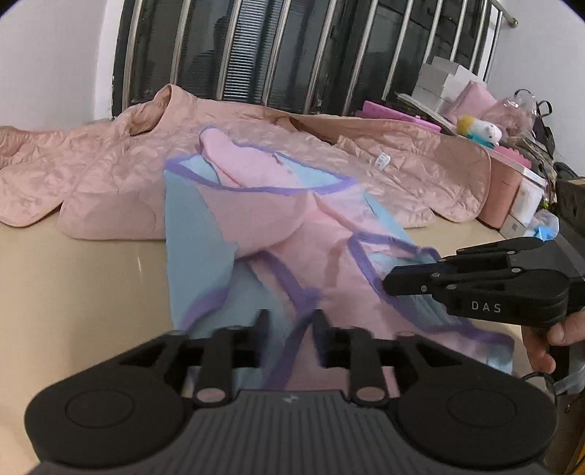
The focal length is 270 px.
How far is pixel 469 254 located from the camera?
0.187 meters

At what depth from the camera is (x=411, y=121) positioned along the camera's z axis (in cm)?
60.9

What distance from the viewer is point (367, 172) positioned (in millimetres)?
495

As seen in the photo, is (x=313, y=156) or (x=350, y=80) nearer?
(x=313, y=156)

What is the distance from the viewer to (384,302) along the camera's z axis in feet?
0.676

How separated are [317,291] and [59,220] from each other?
275mm

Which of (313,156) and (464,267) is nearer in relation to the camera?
(464,267)

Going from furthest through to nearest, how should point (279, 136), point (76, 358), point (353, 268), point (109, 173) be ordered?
point (279, 136) → point (109, 173) → point (353, 268) → point (76, 358)

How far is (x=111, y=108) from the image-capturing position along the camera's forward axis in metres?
0.621

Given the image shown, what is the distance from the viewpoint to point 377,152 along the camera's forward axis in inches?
24.84

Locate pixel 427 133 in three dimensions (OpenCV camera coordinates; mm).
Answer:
(330, -281, 567)

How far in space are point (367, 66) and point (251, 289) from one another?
861 mm

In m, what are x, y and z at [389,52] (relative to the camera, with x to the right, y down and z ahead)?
(0.328, -0.662, 0.700)

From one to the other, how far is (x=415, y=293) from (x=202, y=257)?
16.8 cm

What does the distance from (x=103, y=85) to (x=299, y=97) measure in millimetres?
623

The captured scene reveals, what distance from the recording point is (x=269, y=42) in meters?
0.625

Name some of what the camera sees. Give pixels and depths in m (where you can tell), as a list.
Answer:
- peach quilted jacket (110, 164): 0.292 m
- plush toy (479, 132): 0.480 m
- barred window (293, 55)
- beige table (73, 292): 0.160 m

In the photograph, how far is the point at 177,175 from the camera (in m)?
0.300
